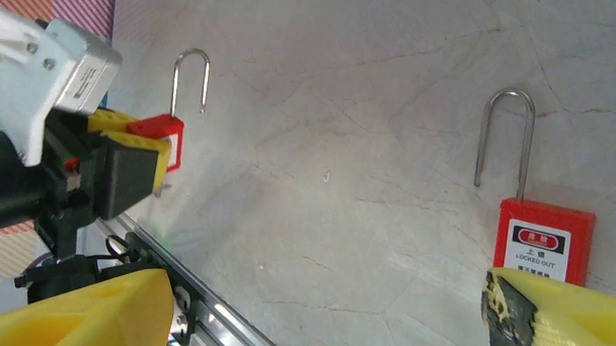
> Could you tell me how far to the left or right the loose padlock at pixel 544,241 is from the fingers, in centimeters?
10.4 cm to the right
> In gripper-forward terms, how far away is the loose padlock at pixel 544,241 from the tips, in centimeters?
around 7.9 cm
